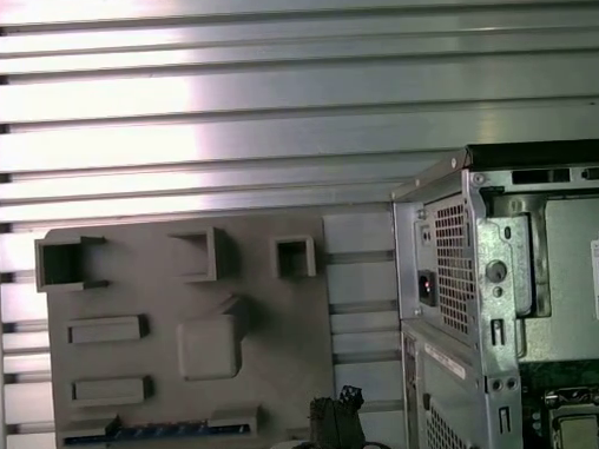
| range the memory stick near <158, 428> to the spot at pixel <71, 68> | 29.2 cm |
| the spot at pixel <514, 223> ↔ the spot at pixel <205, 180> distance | 24.3 cm |
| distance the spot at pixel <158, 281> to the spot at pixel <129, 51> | 18.7 cm |
